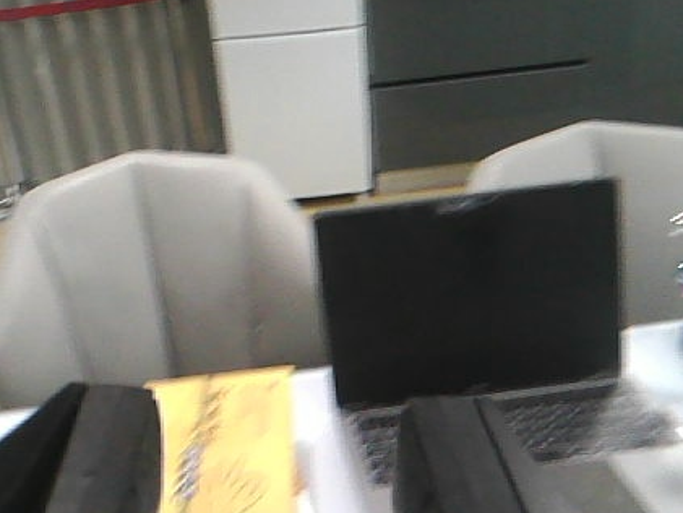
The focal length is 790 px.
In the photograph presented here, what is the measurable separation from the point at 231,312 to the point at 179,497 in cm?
52.5

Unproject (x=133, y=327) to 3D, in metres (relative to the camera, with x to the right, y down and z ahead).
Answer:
(-0.291, 0.099, 1.098)

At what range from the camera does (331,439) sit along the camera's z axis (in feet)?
2.512

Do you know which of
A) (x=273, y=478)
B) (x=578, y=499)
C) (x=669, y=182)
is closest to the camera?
(x=273, y=478)

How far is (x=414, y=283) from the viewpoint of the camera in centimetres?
76.7

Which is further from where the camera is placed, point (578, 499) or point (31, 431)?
point (578, 499)

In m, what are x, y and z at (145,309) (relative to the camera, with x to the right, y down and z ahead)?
(-0.276, 0.074, 1.103)

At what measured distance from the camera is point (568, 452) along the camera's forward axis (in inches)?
28.41

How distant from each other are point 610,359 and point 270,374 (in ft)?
1.135

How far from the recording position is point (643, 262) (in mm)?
1093

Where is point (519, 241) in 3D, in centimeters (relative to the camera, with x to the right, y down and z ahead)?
(17.0, -1.5, 77.5)

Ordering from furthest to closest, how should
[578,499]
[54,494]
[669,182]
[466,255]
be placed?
[669,182]
[466,255]
[578,499]
[54,494]

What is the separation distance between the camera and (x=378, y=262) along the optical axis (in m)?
0.755

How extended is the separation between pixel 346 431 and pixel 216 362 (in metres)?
0.430

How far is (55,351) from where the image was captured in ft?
3.350

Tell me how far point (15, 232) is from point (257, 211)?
32.1 cm

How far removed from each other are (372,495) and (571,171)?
609mm

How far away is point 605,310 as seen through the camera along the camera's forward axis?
0.810 metres

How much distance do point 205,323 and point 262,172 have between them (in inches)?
9.07

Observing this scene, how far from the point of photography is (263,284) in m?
1.089

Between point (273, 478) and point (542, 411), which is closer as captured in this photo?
point (273, 478)

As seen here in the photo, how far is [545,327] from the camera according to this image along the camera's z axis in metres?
0.803
